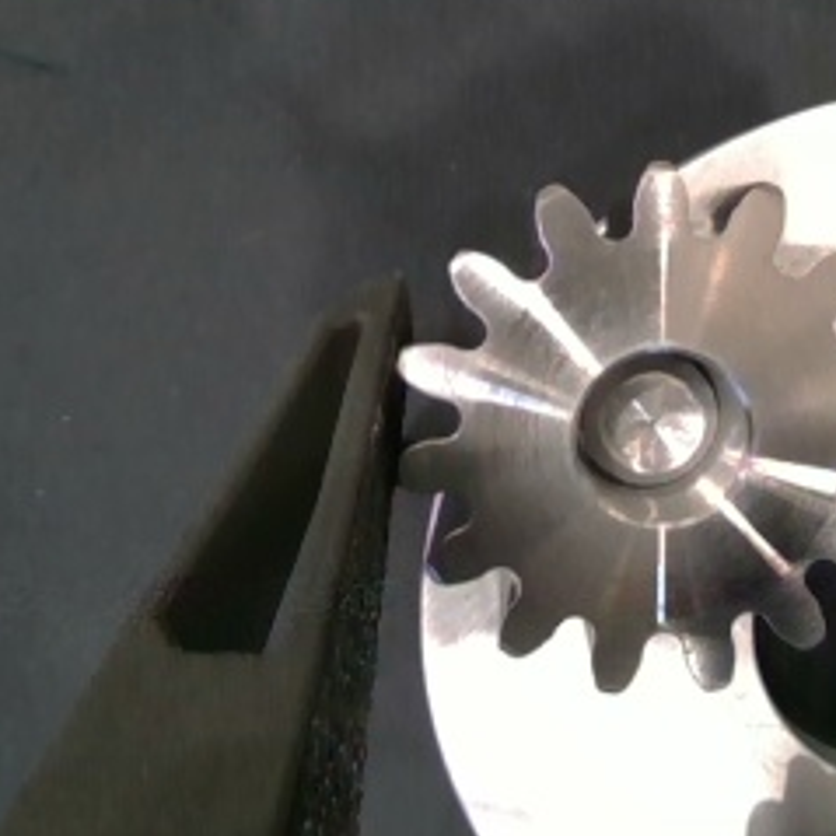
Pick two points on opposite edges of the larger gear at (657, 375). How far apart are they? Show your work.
Physical size ≈ 4.3 cm
Endpoints: (651, 169), (666, 631)
Size in the image = √((666 − 651)² + (631 − 169)²) = 462 px
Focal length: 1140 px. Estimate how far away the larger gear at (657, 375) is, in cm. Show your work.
Depth = focal length × physical size ÷ size in the image = 1140 × 4.3 ÷ 462 = 10.6 cm
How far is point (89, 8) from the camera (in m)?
0.15
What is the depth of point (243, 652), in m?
0.08
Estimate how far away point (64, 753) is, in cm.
7.0
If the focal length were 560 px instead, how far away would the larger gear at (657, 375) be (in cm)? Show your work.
Depth = focal length × physical size ÷ size in the image = 560 × 4.3 ÷ 462 = 5.2 cm
